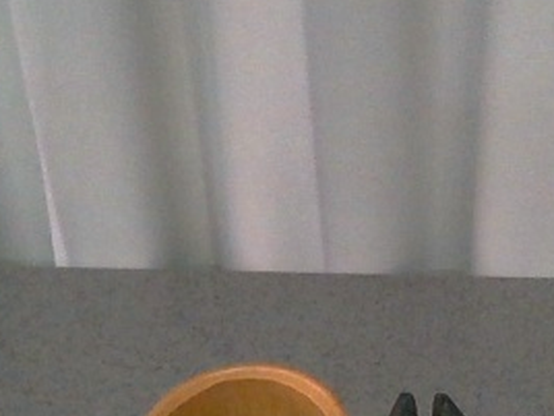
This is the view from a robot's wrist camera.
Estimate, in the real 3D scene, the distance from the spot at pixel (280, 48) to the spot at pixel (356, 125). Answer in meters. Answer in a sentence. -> The distance of the spot at pixel (280, 48) from the spot at pixel (356, 125) is about 0.080 m.
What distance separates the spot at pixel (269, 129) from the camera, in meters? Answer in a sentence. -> The depth of the spot at pixel (269, 129) is 0.603 m.
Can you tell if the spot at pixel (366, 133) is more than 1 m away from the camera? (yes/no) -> no
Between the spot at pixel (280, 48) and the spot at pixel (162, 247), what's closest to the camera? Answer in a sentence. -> For the spot at pixel (280, 48) versus the spot at pixel (162, 247), closer to the camera is the spot at pixel (280, 48).
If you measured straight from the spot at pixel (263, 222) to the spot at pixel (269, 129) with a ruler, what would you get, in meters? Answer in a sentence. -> The spot at pixel (263, 222) and the spot at pixel (269, 129) are 0.081 m apart.
